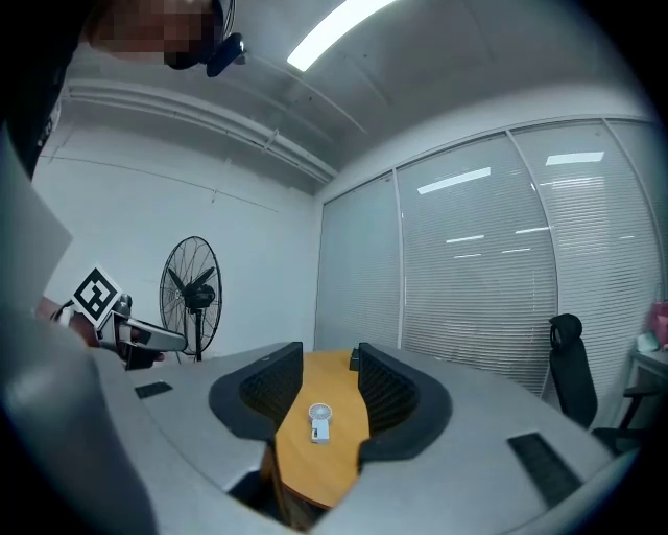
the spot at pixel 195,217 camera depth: 1.4 m
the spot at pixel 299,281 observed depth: 2.1 m
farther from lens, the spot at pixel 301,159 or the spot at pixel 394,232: The spot at pixel 301,159
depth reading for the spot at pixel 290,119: 1.9 m
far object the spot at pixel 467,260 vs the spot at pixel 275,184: The spot at pixel 275,184
